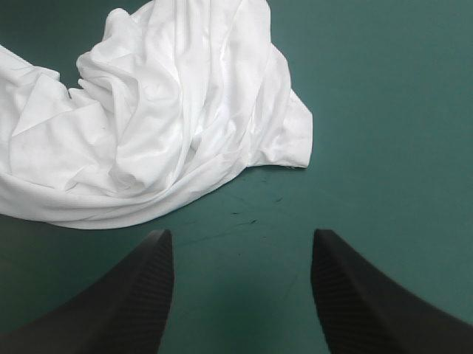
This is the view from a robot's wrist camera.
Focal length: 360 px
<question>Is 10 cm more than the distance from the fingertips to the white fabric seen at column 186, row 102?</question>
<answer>Nope</answer>
